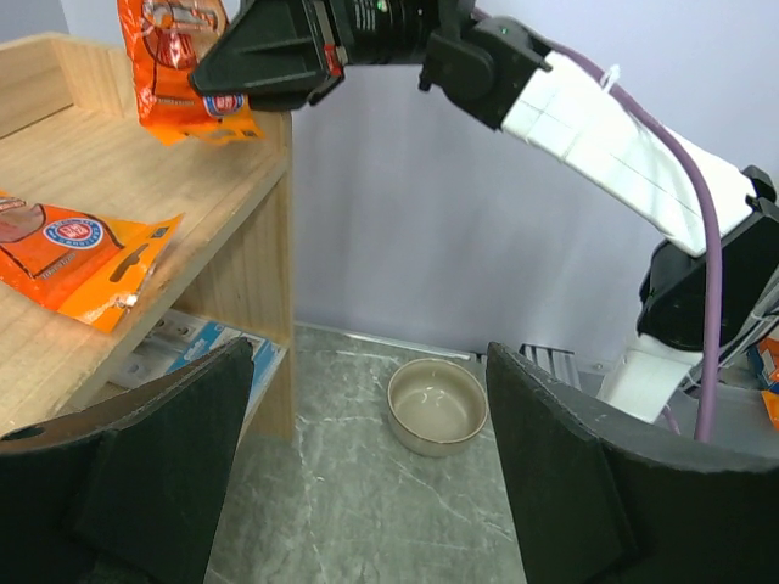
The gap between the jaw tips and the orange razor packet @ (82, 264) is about 16.2 centimeters.
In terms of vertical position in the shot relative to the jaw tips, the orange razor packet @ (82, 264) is further up.
